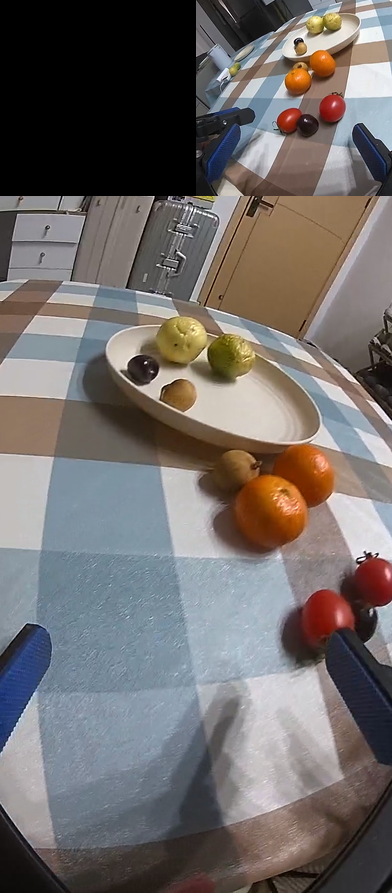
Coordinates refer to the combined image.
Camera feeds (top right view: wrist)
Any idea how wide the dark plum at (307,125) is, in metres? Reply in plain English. Measured across, the dark plum at (307,125) comes to 0.024 m.
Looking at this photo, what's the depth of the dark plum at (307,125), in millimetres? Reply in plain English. The dark plum at (307,125) has a depth from the camera of 151 mm.
